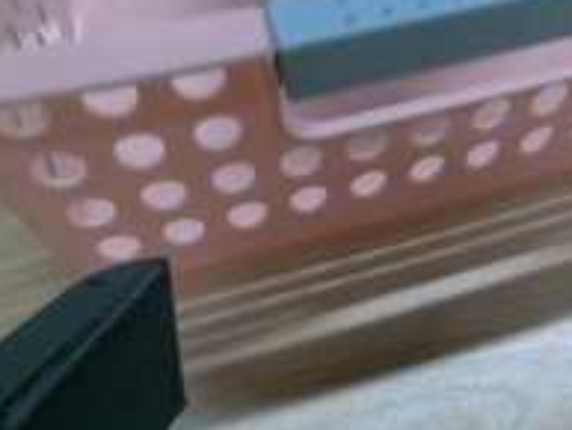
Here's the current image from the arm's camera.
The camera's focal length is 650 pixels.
1. So how far away from us is pixel (511, 229) in this picture? Answer in mm.
182 millimetres
2. Do you think pixel (321, 363) or pixel (259, 131) is closer to the camera?
pixel (259, 131)
3. Along the viewing direction, how far away is pixel (274, 410)? Answer in mm.
165 millimetres
4. Tell me which of pixel (564, 143) and pixel (274, 137) is more distant from the lens.
pixel (564, 143)
5. Give me the depth of pixel (345, 375). Answer in mm.
167 millimetres
6. In three-dimensional space, how far apart are pixel (564, 143) and pixel (345, 375)? Answer in mm.
89 millimetres
